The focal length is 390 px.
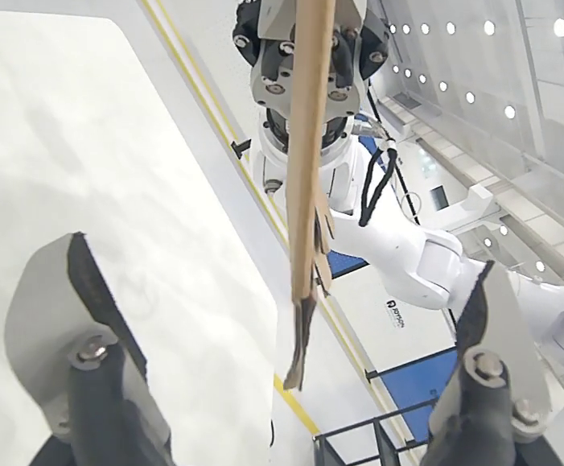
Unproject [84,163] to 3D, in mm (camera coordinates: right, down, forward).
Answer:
(-202, -71, 402)

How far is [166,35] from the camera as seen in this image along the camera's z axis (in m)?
2.775

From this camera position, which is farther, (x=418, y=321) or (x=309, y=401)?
(x=418, y=321)

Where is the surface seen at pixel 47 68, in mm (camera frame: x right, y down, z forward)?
(-242, -169, 404)

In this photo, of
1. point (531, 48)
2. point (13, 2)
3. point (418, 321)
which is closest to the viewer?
point (13, 2)

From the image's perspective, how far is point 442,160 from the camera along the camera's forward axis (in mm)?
6314

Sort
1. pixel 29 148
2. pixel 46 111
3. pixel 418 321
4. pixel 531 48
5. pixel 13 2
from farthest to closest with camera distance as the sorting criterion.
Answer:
pixel 531 48, pixel 418 321, pixel 13 2, pixel 46 111, pixel 29 148

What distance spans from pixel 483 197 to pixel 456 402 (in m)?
6.426

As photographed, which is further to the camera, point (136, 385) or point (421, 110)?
point (421, 110)

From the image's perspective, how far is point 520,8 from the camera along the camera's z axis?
4543 millimetres

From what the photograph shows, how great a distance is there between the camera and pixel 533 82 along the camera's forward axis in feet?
15.940

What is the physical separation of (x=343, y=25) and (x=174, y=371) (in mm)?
356

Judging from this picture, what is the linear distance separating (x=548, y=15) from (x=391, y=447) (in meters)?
4.934

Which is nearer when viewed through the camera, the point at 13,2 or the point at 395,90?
the point at 13,2

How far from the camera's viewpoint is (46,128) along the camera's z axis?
36.7cm

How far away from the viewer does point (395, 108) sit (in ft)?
21.902

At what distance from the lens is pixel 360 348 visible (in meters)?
3.930

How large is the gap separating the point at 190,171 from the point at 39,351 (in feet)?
1.950

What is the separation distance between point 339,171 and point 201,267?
0.976ft

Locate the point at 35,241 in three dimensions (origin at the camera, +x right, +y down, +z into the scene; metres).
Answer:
(-0.193, 0.007, 0.304)

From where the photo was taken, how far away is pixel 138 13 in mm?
2501

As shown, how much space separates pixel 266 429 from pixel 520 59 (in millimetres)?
5967

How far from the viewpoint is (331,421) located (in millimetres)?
2557
